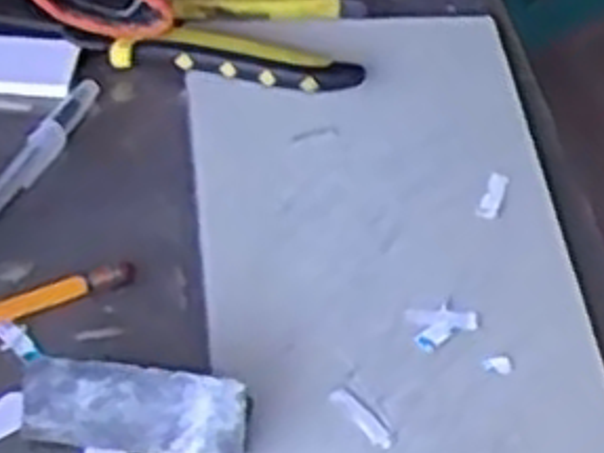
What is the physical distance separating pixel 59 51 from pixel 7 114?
4.2 cm

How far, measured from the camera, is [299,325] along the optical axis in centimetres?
49.1

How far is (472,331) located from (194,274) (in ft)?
0.34

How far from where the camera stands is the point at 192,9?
23.47 inches

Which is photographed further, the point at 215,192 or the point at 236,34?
the point at 236,34

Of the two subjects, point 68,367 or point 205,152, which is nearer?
point 68,367

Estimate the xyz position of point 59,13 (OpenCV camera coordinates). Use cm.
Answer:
(-9.8, -8.6, 56.6)

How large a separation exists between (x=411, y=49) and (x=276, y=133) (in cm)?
8.3

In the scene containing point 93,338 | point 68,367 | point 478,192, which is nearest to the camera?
point 68,367

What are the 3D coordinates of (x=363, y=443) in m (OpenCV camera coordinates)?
(0.020, 0.073, 0.460)

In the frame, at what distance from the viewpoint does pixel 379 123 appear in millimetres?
570

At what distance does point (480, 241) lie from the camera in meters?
0.53

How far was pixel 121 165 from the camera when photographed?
1.781 ft

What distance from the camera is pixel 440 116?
0.57 m

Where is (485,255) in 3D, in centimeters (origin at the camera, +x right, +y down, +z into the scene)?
(6.9, 1.1, 52.2)

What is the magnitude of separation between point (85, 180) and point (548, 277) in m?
0.18

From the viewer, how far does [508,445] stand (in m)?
0.46

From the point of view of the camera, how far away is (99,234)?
1.693 feet

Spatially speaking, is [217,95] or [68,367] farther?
[217,95]

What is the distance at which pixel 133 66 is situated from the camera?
579 millimetres

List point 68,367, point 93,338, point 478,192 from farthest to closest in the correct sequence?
point 478,192 > point 93,338 > point 68,367

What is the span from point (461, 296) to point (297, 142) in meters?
0.10

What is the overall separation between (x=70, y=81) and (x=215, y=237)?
0.10m
